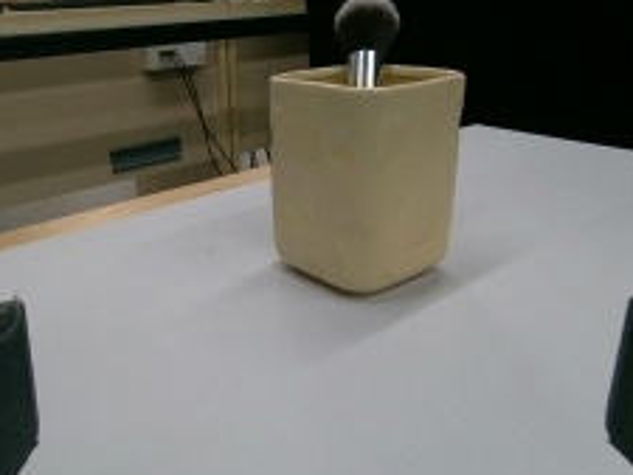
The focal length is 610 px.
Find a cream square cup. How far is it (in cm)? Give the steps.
Pixel: (367, 139)
Opposite edges: (368, 88), (368, 293)
Size in the image = 293 − 88 = 205 px
Physical size ≈ 10.3 cm
Distance from the camera = focal length × physical size ÷ size in the image = 610 × 10.3 ÷ 205 = 30.6 cm
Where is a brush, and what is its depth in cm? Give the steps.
Pixel: (367, 15)
Opposite edges: (341, 39), (392, 39)
Size in the image = 392 − 341 = 51 px
Physical size ≈ 2.8 cm
Distance from the camera = focal length × physical size ÷ size in the image = 610 × 2.8 ÷ 51 = 33.5 cm
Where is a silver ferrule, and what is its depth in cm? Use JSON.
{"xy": [364, 60], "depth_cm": 33.8}
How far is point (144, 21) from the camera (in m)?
1.245
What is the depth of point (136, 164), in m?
1.628
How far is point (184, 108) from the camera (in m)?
1.640
